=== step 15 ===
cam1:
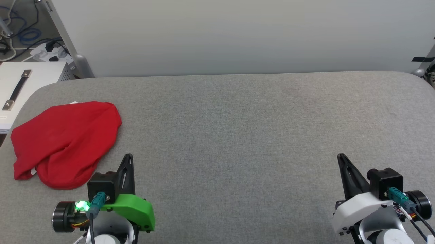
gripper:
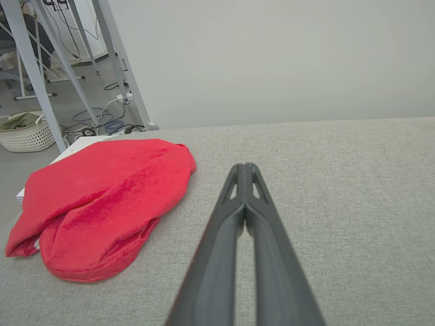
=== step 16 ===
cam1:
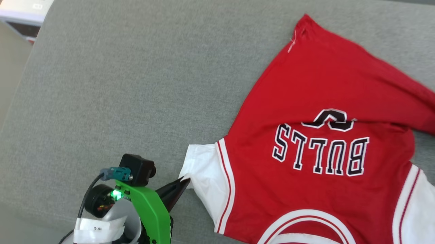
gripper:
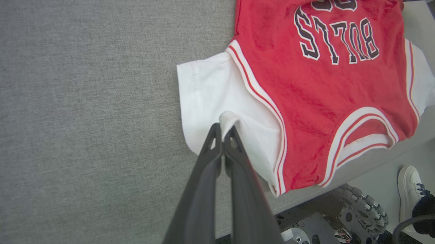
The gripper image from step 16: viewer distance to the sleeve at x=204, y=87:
15.1 centimetres
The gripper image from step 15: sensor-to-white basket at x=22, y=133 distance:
117.2 centimetres
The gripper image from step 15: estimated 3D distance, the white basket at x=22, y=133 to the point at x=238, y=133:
127.9 centimetres
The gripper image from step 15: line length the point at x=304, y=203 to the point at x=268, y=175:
6.7 centimetres
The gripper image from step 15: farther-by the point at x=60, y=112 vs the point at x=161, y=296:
146.2 centimetres
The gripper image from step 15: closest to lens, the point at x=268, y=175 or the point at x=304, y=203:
the point at x=304, y=203
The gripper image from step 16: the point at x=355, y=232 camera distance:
38.6 centimetres
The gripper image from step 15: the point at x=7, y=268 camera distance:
27.6 centimetres
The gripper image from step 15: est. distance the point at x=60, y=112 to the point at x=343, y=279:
201.2 centimetres
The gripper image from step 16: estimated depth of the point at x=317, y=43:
19.4 centimetres
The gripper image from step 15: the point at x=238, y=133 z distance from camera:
43.4 centimetres
